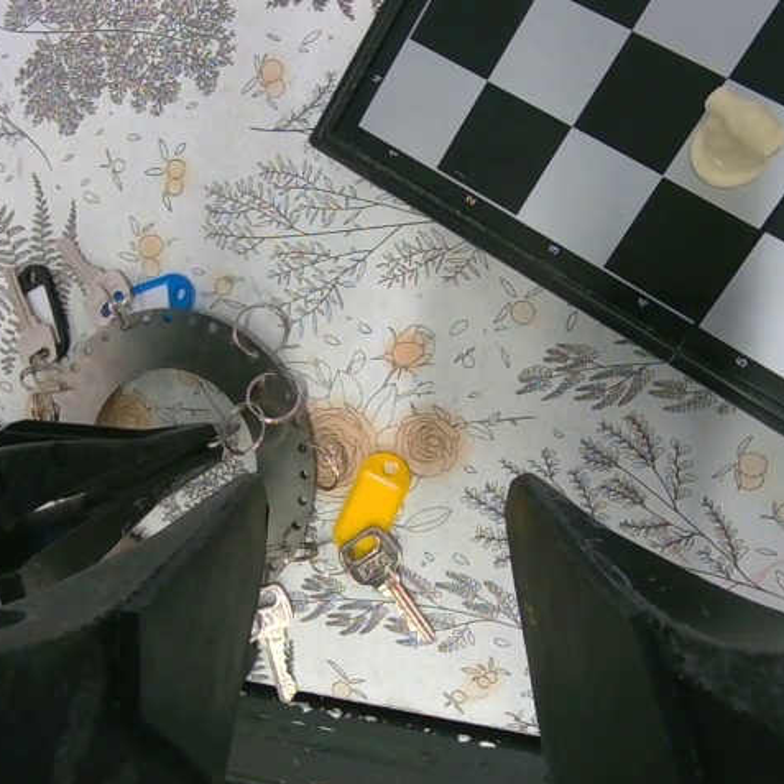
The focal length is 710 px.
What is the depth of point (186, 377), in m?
0.324
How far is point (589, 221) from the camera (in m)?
0.246
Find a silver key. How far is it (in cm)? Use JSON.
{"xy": [273, 617], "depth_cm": 31.5}
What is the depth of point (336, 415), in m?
0.303
